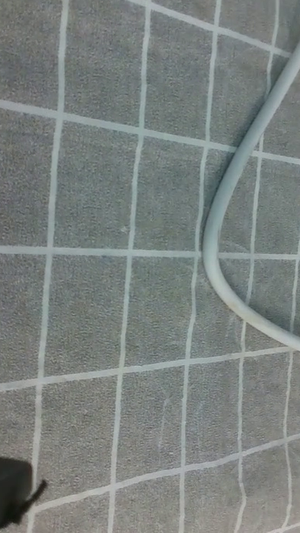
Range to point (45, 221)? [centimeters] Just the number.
22.4
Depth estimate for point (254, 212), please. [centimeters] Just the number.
30.0
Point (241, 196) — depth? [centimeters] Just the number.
29.2
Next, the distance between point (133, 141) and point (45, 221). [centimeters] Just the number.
4.6
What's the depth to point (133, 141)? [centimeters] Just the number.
24.4
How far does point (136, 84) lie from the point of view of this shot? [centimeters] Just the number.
24.0
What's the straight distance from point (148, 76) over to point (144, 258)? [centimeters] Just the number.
6.5
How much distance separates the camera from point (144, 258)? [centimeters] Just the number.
25.8
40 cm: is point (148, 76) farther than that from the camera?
no
